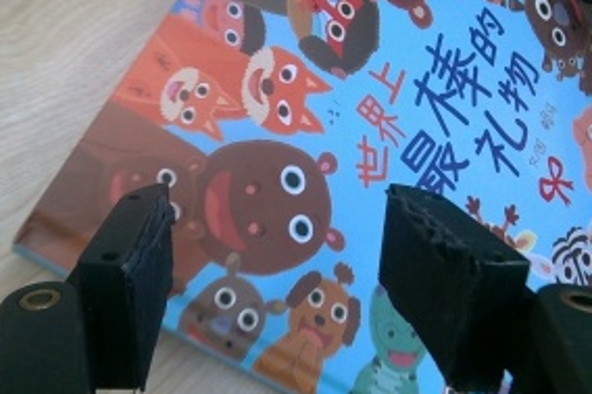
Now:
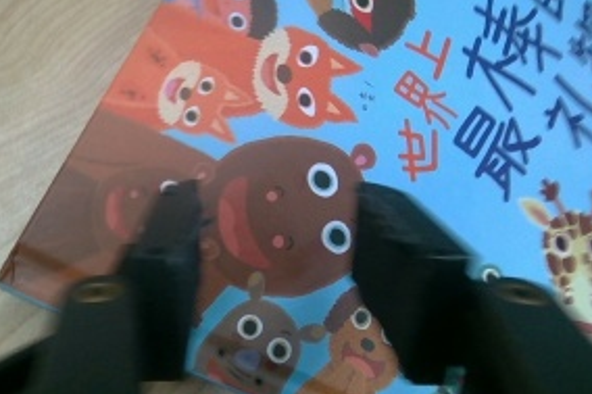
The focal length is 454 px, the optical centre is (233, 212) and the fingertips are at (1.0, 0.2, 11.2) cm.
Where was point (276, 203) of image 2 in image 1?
[253, 196]
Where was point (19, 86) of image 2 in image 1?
[32, 72]
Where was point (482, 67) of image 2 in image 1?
[428, 98]
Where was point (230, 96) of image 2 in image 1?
[221, 102]
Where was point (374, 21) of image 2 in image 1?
[344, 49]
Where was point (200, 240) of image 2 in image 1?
[187, 223]
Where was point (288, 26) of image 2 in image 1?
[274, 46]
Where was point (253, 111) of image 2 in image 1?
[239, 116]
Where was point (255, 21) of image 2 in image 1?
[246, 39]
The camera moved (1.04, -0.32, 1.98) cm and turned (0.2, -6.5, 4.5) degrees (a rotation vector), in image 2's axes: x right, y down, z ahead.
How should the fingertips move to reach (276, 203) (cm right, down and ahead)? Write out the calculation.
In image 1: (253, 196)
Lens distortion: small
Without the rotation = (253, 196) rotated by (-0.2, 6.5, -4.5) degrees = (304, 194)
Disparity in x = 304 − 276 = 28 px
Pixels from centre = 304 − 233 = 71 px
Depth = (focal length × move right − pixels from centre × move ahead) ÷ disparity = (454 × 1.04 − 71 × 1.98) ÷ 28 = (472.16 − 140.58) ÷ 28 = 331.58 ÷ 28 = 11.8 cm
Right of the camera = (x − centre x) × depth ÷ focal length = (276 − 233) × 11.8 ÷ 454 = 1.1 cm
Down from the camera = (y − centre y) × depth ÷ focal length = (203 − 212) × 11.8 ÷ 454 = -0.2 cm
From the fingertips = (right, down, depth) − fingertips = (1.1, -0.2, 11.8) − (1.0, 0.2, 11.2) = (0.1, -0.4, 0.6) cm
Between the fingers? maybe
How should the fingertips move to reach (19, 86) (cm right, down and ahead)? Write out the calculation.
In image 1: (32, 72)
Lens distortion: small
Without the rotation = (32, 72) rotated by (-0.2, 6.5, -4.5) degrees = (81, 93)
Disparity in x = 81 − 19 = 62 px
Pixels from centre = 81 − 233 = -152 px
Depth = (focal length × move right − pixels from centre × move ahead) ÷ disparity = (454 × 1.04 − (-152) × 1.98) ÷ 62 = (472.16 − (-300.96)) ÷ 62 = 773.12 ÷ 62 = 12.5 cm
Right of the camera = (x − centre x) × depth ÷ focal length = (19 − 233) × 12.5 ÷ 454 = -5.9 cm
Down from the camera = (y − centre y) × depth ÷ focal length = (86 − 212) × 12.5 ÷ 454 = -3.5 cm
From the fingertips = (right, down, depth) − fingertips = (-5.9, -3.5, 12.5) − (1.0, 0.2, 11.2) = (-6.9, -3.7, 1.3) cm
Between the fingers? no
